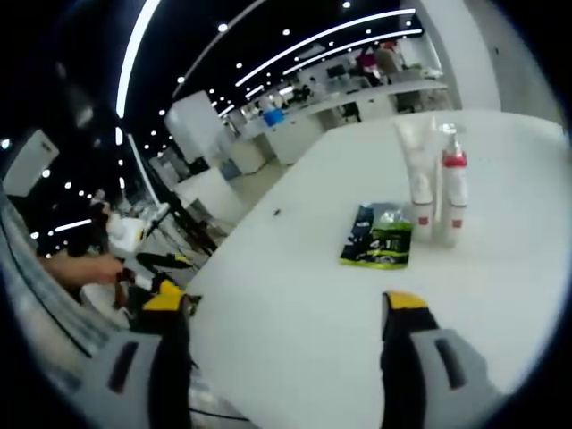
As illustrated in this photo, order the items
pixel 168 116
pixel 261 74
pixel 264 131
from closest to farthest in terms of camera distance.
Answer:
pixel 264 131
pixel 168 116
pixel 261 74

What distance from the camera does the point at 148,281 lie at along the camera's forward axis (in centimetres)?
24.9

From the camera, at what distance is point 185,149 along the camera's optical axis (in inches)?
161.44

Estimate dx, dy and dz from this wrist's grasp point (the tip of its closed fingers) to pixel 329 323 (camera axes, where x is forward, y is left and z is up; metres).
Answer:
(0.085, -0.047, -0.092)

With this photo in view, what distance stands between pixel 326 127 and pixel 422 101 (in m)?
1.702

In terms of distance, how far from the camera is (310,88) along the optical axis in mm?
4615

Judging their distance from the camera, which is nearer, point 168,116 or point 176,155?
point 168,116

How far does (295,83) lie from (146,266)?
592.5 cm

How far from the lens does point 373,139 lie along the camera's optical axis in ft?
2.044

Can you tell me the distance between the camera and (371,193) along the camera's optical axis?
1.264ft

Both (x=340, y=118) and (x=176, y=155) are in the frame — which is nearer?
(x=340, y=118)

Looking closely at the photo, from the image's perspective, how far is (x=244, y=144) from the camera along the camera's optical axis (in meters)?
3.308

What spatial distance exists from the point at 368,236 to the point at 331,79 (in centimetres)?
555.8

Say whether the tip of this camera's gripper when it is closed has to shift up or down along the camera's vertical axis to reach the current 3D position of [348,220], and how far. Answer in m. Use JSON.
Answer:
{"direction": "up", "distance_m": 0.040}

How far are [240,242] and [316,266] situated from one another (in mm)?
241

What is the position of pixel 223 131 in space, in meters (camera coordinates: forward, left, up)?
(3.517, 1.293, 1.692)

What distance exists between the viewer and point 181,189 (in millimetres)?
2000

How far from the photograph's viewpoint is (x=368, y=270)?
24.8cm

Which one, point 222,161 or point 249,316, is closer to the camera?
point 249,316

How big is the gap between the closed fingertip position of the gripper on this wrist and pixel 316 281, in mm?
165

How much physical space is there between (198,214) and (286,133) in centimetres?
170.3

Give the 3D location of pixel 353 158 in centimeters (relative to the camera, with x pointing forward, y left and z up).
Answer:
(56.7, -22.2, 17.6)

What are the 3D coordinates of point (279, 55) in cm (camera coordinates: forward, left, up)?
(368.7, 16.7, 418.0)

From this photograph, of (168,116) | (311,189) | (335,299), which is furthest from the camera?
(168,116)

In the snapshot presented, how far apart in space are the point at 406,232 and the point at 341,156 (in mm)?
428

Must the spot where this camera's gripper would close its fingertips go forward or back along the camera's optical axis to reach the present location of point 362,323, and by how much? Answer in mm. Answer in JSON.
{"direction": "forward", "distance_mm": 62}

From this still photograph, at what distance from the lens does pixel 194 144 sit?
3800 millimetres
